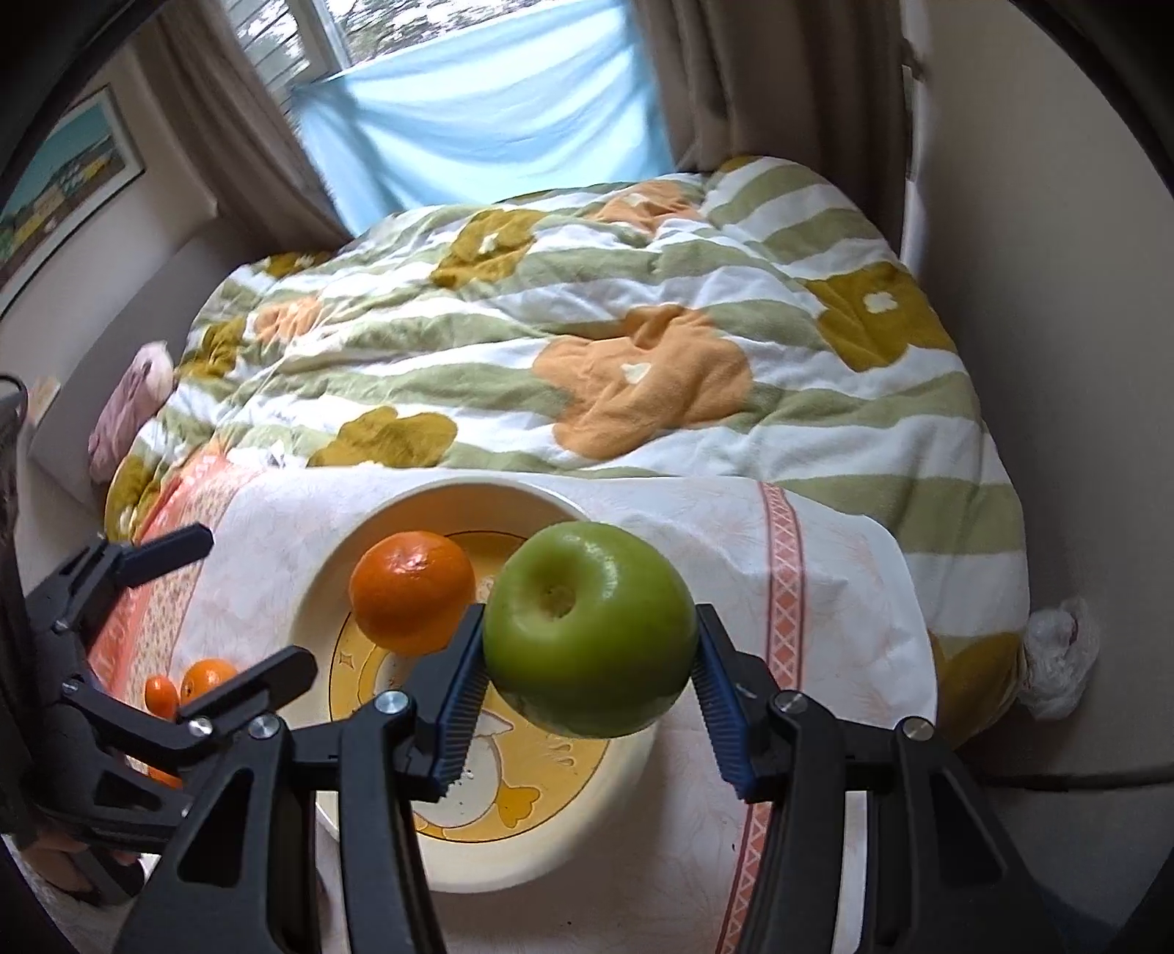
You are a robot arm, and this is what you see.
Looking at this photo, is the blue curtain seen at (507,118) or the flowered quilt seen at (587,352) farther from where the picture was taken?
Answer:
Probably the blue curtain.
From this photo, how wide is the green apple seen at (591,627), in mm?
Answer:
Just about 48 millimeters.
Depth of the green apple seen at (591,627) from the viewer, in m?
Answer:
That's 0.084 meters.
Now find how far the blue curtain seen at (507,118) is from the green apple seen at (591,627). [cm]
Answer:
About 142.4 centimeters apart.
